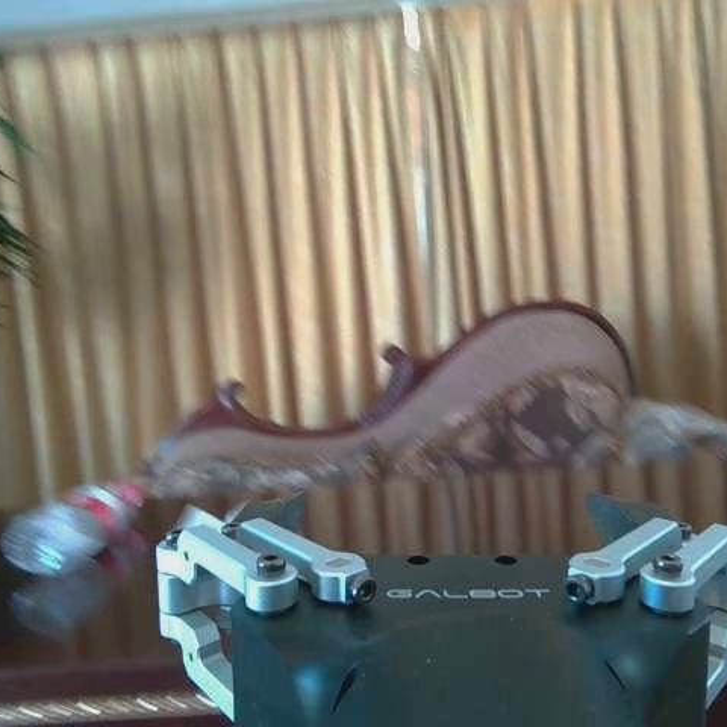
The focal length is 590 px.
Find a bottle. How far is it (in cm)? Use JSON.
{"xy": [50, 541], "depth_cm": 58.3}
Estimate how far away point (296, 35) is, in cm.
249.1
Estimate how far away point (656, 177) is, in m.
2.542
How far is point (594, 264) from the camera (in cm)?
257.4
